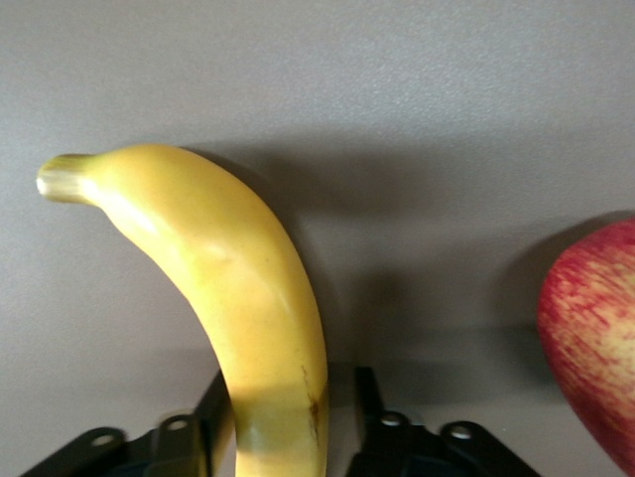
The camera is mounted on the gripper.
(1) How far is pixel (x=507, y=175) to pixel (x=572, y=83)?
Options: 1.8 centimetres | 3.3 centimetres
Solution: 3.3 centimetres
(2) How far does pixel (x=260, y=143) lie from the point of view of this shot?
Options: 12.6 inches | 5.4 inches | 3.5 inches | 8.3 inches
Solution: 5.4 inches
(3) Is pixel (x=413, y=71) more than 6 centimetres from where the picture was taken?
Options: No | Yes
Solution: Yes
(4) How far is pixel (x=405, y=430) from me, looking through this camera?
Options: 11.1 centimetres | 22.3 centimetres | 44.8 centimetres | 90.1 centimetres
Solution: 11.1 centimetres
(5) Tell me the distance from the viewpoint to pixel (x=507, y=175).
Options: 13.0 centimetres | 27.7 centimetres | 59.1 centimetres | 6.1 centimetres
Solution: 13.0 centimetres
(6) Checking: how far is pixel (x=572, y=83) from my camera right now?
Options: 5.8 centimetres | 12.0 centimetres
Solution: 12.0 centimetres
